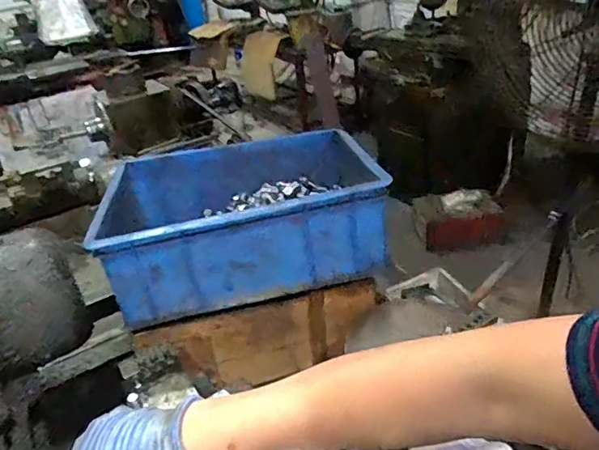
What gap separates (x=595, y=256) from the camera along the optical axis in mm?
2211

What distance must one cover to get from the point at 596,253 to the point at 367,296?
6.316 feet

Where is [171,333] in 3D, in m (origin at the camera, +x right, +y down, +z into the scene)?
(-0.179, 0.152, 0.684)

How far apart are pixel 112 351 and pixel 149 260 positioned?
38.0cm

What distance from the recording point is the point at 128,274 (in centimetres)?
62.3

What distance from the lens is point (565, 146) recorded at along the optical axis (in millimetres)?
2309

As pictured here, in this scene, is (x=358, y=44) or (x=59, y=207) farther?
(x=358, y=44)

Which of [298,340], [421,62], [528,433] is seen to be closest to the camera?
[528,433]

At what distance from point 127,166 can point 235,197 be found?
18.8 centimetres

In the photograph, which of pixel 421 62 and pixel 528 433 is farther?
pixel 421 62

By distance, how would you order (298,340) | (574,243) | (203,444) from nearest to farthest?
1. (203,444)
2. (298,340)
3. (574,243)

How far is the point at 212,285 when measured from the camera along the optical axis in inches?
26.03

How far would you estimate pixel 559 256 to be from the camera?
84.49 inches

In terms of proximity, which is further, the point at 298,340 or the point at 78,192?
the point at 78,192

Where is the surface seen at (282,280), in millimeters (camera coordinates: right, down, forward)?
(-23, 77, 684)

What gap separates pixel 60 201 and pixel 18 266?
2.046 feet

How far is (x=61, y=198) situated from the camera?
1.209m

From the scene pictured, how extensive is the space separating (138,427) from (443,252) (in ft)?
7.732

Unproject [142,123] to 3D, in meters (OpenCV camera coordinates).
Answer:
(-0.421, -0.273, 1.319)

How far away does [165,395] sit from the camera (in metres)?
0.577

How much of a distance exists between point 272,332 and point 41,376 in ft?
1.426

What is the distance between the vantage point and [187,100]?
139.5 cm

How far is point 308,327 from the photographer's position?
73.6 centimetres
